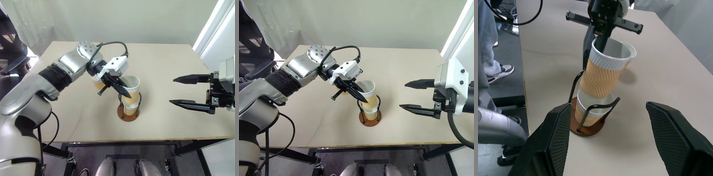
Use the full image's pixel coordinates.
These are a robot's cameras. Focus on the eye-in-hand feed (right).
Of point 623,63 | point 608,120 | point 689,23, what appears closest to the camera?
point 623,63

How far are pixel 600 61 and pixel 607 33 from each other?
5.9 centimetres

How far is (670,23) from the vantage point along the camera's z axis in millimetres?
924

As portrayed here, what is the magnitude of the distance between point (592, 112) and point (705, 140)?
214 millimetres

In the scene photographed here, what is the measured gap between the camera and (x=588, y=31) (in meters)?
0.23

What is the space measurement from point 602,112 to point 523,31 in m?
0.38

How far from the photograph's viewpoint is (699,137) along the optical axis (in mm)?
63

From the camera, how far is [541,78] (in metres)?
0.38

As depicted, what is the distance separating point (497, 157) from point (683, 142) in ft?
3.59

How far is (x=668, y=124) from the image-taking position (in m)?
0.07

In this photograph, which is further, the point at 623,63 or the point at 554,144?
the point at 623,63

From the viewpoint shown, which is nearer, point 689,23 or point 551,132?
point 551,132

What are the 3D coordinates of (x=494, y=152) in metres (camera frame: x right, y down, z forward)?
(-0.607, 0.394, 0.874)

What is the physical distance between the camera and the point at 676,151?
6.7 cm

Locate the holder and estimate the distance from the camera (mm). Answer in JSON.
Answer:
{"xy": [587, 127], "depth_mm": 331}

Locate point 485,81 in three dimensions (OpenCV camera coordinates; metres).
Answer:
(-0.593, -0.039, 0.783)

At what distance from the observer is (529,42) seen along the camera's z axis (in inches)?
17.29

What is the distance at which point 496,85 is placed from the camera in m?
1.14
